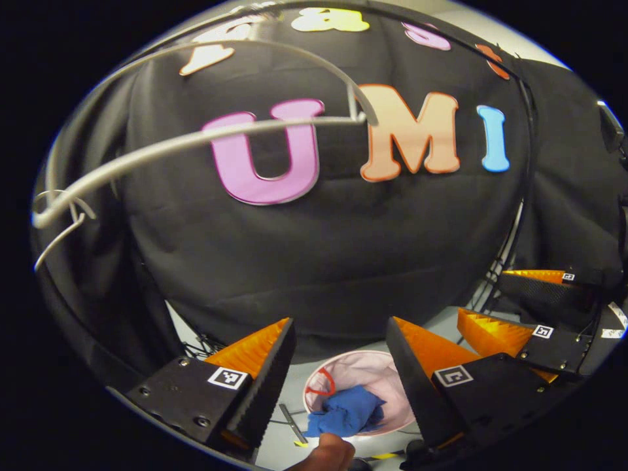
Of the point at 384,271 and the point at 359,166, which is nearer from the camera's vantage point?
the point at 359,166

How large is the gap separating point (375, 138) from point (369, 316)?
2.112 ft

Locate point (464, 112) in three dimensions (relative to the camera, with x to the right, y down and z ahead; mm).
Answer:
(419, -422, 387)

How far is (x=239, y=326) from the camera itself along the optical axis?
63.3 centimetres

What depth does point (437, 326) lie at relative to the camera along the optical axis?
0.751 meters

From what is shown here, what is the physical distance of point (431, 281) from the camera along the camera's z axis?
65.8 cm

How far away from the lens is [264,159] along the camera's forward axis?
0.447 m

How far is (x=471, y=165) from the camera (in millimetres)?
467

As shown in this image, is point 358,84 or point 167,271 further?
point 167,271

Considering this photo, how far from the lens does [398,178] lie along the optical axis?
48.7 cm

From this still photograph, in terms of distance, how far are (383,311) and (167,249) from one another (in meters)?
0.759

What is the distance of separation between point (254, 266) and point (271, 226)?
0.136 metres

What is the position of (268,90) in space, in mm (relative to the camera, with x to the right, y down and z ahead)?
(-125, -396, 382)

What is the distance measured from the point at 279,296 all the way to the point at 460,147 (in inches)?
28.98

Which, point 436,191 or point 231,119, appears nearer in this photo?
point 231,119

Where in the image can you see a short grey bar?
(292, 423)

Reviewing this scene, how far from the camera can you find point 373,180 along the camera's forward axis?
48.2 cm

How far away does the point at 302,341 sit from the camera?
677 mm
